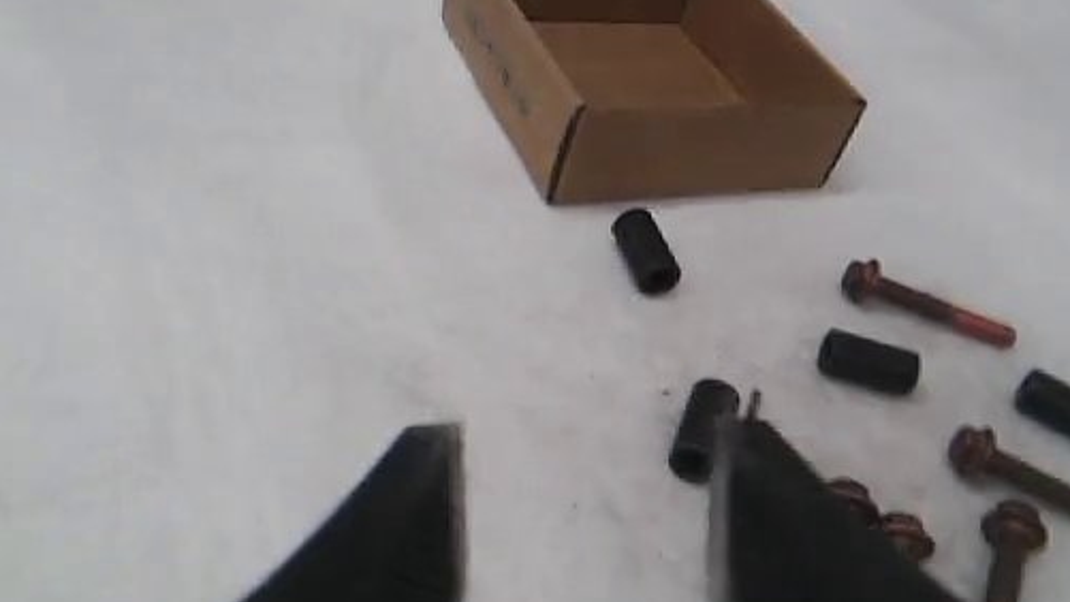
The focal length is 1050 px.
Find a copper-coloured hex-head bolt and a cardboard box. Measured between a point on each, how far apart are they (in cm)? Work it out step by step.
Copper-coloured hex-head bolt: pixel (910, 528), depth ~ 32.8 cm
Cardboard box: pixel (641, 75), depth ~ 53.3 cm
Gap across the image ~ 18.1 cm
Depth gap = 53.3 - 32.8 = 20.5 cm
Total distance = sqrt(gap across the image**2 + depth gap**2) = sqrt(18.1**2 + 20.5**2) = 27.3 cm
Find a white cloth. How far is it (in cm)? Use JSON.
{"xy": [223, 229], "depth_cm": 37.4}
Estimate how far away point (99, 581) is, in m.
0.266
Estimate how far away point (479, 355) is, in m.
0.358
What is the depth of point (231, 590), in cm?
27.3
